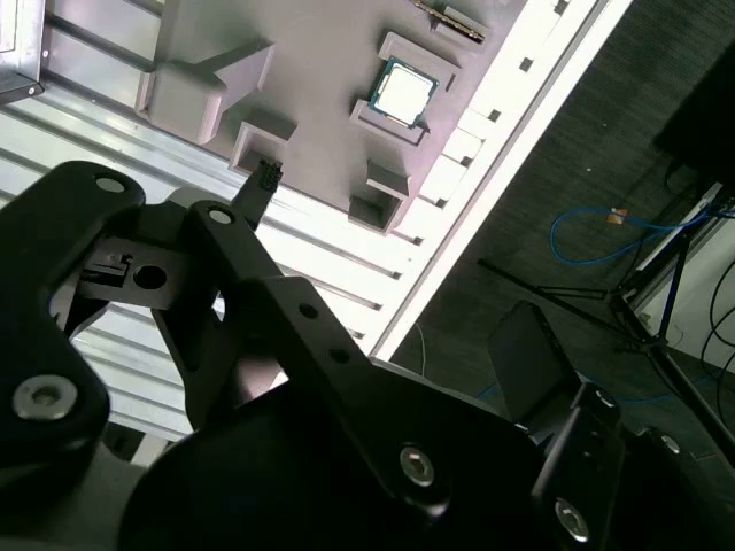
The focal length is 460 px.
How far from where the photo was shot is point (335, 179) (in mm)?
367

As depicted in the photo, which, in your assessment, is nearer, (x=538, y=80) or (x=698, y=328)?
(x=538, y=80)

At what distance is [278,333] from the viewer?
0.08 m

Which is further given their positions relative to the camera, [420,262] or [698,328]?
[698,328]

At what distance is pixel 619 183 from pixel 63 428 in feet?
4.69

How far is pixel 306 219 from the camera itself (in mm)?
396

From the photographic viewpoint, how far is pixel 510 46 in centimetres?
31.7

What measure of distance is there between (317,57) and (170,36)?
0.10m

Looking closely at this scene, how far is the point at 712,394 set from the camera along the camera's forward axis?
1472 millimetres

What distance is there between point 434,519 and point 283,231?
358 mm

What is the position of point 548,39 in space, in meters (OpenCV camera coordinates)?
(0.127, -0.162, 0.314)

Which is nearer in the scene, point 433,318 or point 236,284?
point 236,284

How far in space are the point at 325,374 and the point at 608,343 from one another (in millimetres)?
1693

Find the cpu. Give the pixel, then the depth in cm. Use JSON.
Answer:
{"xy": [404, 93], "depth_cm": 31.7}

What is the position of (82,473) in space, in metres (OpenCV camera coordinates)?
(-0.036, 0.026, 0.057)

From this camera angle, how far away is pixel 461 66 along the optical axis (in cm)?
31.7

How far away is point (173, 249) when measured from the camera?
0.10 m

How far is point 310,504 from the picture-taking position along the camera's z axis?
0.202ft
